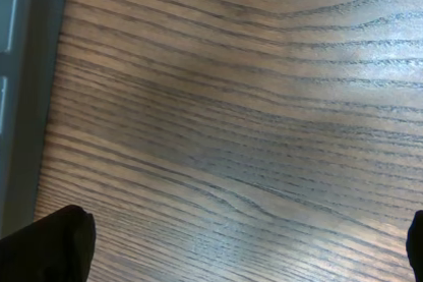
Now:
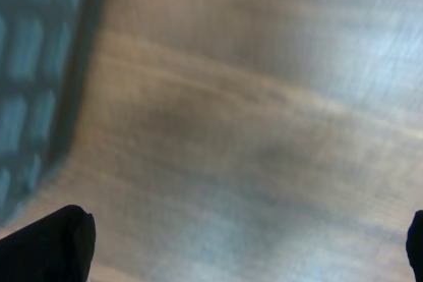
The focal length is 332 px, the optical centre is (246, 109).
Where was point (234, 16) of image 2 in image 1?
[200, 117]
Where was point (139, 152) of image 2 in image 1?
[104, 252]
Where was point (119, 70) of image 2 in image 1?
[76, 168]
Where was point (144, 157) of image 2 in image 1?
[110, 257]
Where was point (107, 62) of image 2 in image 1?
[63, 159]
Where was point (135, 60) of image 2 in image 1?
[93, 159]
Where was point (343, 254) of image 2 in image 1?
out of view
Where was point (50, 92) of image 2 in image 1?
out of view
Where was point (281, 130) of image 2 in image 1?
[255, 240]
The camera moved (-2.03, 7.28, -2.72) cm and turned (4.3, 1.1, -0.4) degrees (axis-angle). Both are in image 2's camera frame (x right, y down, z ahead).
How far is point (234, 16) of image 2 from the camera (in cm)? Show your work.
Same point in image 1: (200, 117)
Lens distortion: small
Corrected for the turn = (200, 117) rotated by (-4.3, -1.1, 0.4) degrees = (193, 142)
Shift in y = 142 − 16 = 126 px
Pixels from centre = 142 − 109 = 33 px
Depth = (focal length × move down − pixels from centre × move ahead) / shift = (332 × 7.28 − 33 × (-2.72)) / 126 = (2416.96 − (-89.76)) / 126 = 2506.72 / 126 = 19.9 cm
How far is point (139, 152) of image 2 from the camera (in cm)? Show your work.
Same point in image 1: (104, 252)
Lens distortion: small
Corrected for the turn = (104, 252) rotated by (-4.3, -1.1, 0.4) degrees = (90, 283)
Shift in y = 283 − 152 = 131 px
Pixels from centre = 283 − 109 = 174 px
Depth = (focal length × move down − pixels from centre × move ahead) / shift = (332 × 7.28 − 174 × (-2.72)) / 131 = (2416.96 − (-473.28)) / 131 = 2890.24 / 131 = 22.1 cm
